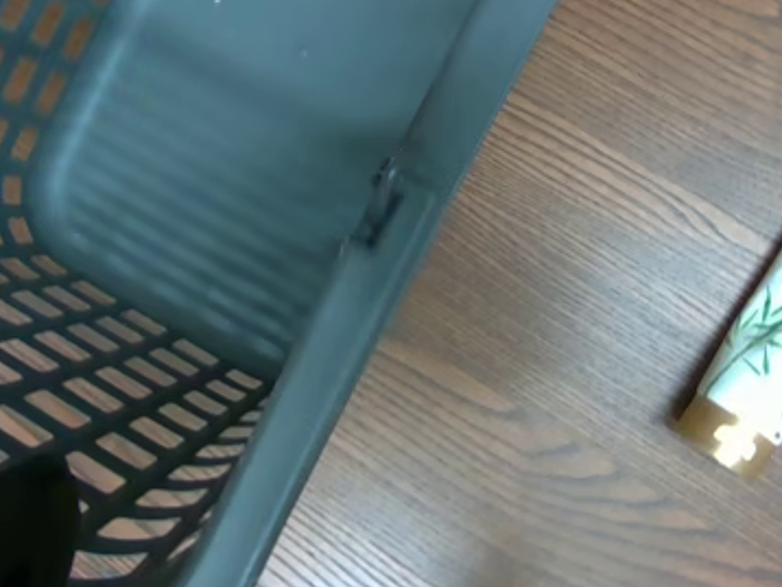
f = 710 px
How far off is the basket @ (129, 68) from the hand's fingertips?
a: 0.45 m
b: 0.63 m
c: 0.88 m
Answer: a
